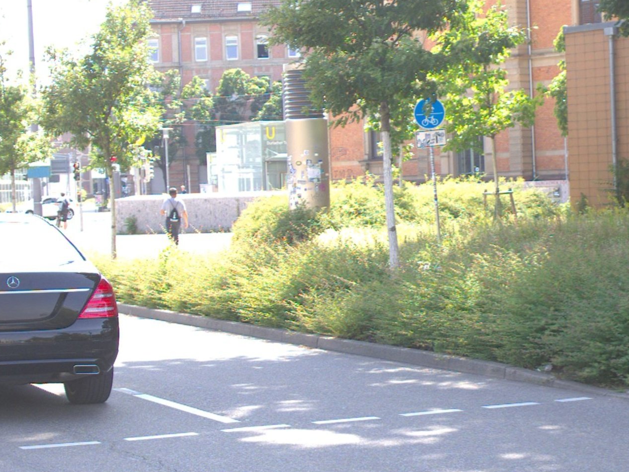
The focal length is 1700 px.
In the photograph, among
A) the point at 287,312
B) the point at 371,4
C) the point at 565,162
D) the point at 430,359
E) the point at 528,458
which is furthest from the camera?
the point at 565,162

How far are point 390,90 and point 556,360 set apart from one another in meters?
4.20

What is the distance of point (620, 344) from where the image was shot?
13294 millimetres

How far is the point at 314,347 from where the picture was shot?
59.4ft

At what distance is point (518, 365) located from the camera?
47.6ft

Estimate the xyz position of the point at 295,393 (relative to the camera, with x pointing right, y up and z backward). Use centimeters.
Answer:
(-16, -126, -1369)

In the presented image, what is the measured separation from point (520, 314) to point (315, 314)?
4246mm

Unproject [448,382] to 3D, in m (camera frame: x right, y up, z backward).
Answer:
(1.14, -1.23, -14.41)

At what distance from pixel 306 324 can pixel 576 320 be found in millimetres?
5262

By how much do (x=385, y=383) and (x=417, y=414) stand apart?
87.3 inches

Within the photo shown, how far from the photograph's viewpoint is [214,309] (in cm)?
2209

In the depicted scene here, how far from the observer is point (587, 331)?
13457mm

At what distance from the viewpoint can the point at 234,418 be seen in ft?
40.1

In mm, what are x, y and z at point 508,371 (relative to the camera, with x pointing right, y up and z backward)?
(1654, -1149, -14490)

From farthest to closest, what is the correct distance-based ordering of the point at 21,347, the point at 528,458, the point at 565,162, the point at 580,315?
the point at 565,162
the point at 580,315
the point at 21,347
the point at 528,458

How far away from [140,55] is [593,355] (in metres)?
15.8

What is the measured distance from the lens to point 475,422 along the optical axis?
1182 cm

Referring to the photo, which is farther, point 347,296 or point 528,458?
point 347,296

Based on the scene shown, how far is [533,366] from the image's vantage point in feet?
47.2

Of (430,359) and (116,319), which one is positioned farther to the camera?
(430,359)

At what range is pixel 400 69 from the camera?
18302mm

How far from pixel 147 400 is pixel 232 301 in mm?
7715
